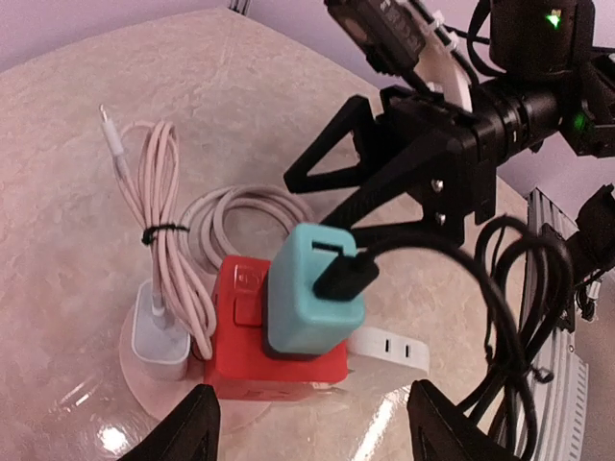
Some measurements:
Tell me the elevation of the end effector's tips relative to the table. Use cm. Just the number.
12.5
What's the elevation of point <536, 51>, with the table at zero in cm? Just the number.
21.8
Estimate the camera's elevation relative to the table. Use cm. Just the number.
22.4
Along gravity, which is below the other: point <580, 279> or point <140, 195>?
point <580, 279>
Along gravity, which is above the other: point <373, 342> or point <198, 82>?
point <373, 342>
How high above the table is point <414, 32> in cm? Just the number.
19.1
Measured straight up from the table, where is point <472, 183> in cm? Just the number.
14.8
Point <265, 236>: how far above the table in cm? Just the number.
0.0
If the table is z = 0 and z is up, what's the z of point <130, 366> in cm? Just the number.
3.0
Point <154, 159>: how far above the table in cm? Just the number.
12.8
